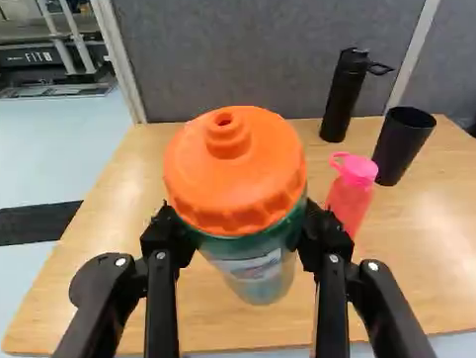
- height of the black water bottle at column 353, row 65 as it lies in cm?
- 23.7 cm
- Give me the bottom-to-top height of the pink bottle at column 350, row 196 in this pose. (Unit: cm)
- 16.4 cm
